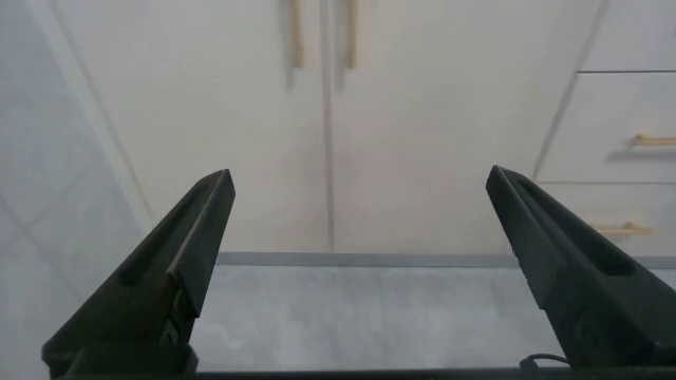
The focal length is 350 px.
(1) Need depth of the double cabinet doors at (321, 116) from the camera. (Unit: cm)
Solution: Close to 60.8 centimeters.
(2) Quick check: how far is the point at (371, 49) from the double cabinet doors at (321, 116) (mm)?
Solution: Approximately 140 millimeters.
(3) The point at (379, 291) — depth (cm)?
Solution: It's about 86.6 centimeters away.
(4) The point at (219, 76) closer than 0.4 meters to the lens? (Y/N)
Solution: N.
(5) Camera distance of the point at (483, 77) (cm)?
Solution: Close to 55.7 centimeters.
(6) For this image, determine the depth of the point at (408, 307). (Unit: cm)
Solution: Depth: 83.4 centimeters.
